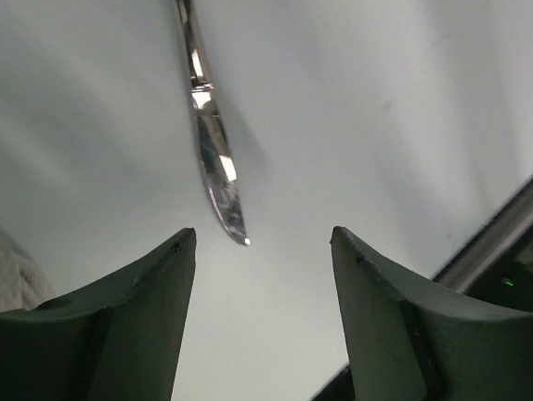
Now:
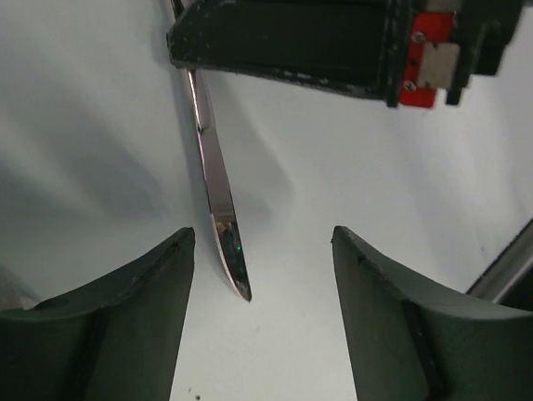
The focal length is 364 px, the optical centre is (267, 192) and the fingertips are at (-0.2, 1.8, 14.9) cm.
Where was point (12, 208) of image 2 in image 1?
[10, 179]
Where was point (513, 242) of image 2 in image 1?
[482, 233]
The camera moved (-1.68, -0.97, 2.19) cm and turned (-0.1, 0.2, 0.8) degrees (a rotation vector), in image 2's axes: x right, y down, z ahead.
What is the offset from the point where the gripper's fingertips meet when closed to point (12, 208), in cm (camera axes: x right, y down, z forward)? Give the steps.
Same point in image 1: (10, 179)
Lens distortion: small
Without the rotation = (10, 179) rotated by (0.1, -0.2, -0.8) degrees = (8, 182)
Shift in y = 182 - 208 = -26 px
Pixels from centre = 182 - 192 = -10 px
Depth = (focal length * move down - pixels from centre * move ahead) / shift = (364 * (-0.97) - (-10) * 2.19) / (-26) = (-353.08 - (-21.9)) / (-26) = -331.18 / (-26) = 12.7 cm
Right of the camera = (x - centre x) * depth / focal length = (12 - 267) * 12.7 / 364 = -8.9 cm
Down from the camera = (y - centre y) * depth / focal length = (208 - 192) * 12.7 / 364 = 0.6 cm
Offset = (right, down, depth) - fingertips = (-8.9, 0.6, 12.7) - (-0.2, 1.8, 14.9) = (-8.7, -1.2, -2.2) cm
Between the fingers? no
